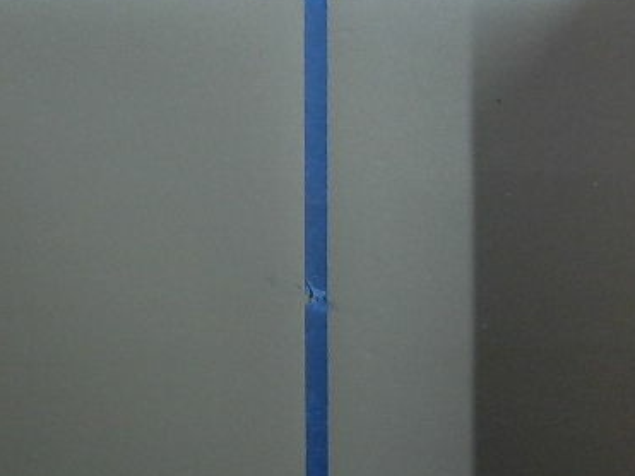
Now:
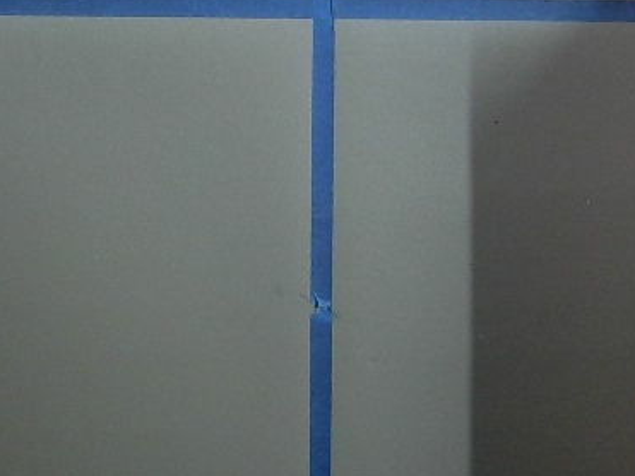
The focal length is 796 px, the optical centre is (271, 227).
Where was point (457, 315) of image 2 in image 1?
[459, 304]
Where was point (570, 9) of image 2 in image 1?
out of view
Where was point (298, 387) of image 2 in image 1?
[293, 380]
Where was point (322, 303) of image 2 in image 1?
[317, 293]
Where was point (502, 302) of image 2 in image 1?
[505, 289]
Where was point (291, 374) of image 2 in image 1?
[286, 366]
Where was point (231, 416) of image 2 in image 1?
[224, 411]
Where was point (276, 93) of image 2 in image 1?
[266, 72]
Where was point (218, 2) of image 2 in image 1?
out of view
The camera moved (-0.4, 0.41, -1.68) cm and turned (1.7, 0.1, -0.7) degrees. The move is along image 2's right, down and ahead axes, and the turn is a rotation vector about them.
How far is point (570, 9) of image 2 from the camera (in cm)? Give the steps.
In image 1: out of view, so can't triangulate
Depth ≈ 35.7 cm
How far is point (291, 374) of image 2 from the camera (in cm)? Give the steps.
In image 1: (286, 366)
Lens distortion: small
Without the rotation = (286, 366) rotated by (-1.7, -0.1, 0.7) degrees = (283, 391)
Shift in y = 391 - 374 = 17 px
Pixels from centre = 391 - 227 = 164 px
Depth = (focal length * move down - pixels from centre * move ahead) / shift = (796 * 0.41 - 164 * (-1.68)) / 17 = (326.36 - (-275.52)) / 17 = 601.88 / 17 = 35.4 cm
